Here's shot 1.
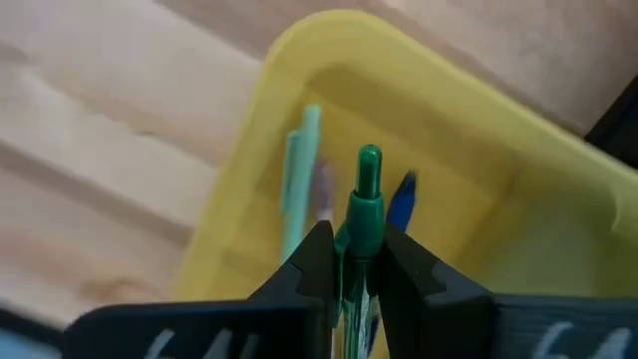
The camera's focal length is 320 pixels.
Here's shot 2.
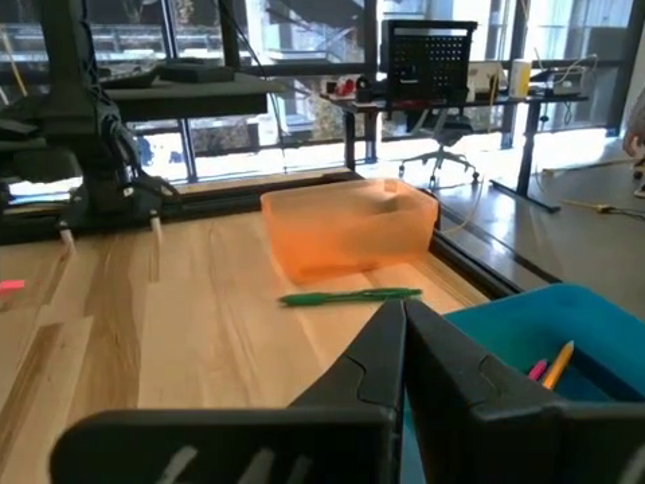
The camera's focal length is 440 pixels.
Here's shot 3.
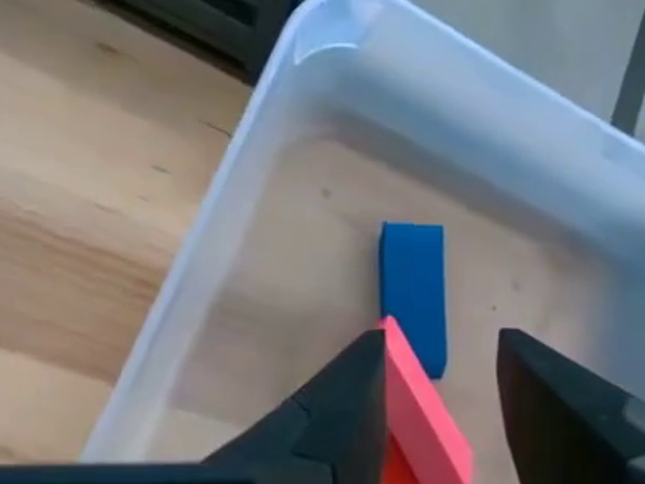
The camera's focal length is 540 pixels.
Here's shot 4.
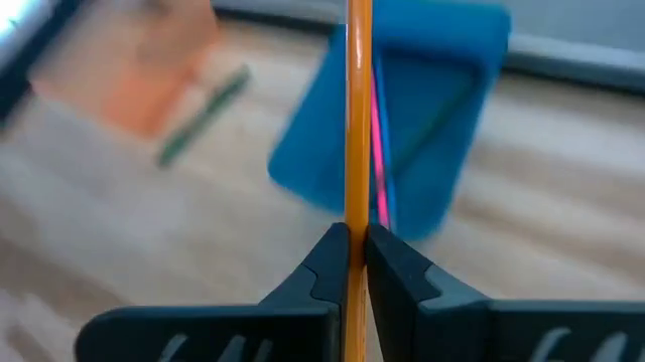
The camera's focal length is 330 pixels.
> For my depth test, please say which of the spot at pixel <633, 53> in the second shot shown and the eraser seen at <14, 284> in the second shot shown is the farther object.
The spot at pixel <633, 53> in the second shot shown.
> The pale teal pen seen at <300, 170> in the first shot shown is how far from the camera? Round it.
Approx. 14 cm.
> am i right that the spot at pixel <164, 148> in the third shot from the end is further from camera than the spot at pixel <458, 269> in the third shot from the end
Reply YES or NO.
YES.
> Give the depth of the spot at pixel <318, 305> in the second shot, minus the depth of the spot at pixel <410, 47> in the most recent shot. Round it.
12 cm.
